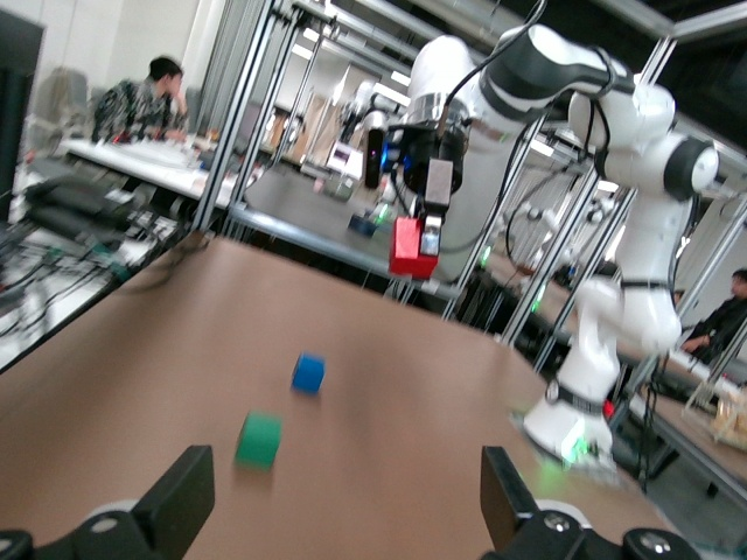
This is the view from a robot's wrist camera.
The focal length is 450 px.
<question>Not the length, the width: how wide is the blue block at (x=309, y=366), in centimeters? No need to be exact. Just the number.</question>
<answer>5</answer>
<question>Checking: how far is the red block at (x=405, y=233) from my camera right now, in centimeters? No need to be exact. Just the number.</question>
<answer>61</answer>
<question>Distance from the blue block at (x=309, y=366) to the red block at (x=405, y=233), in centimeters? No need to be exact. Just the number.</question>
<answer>35</answer>
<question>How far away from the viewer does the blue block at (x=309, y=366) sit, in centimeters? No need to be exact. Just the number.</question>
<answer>84</answer>
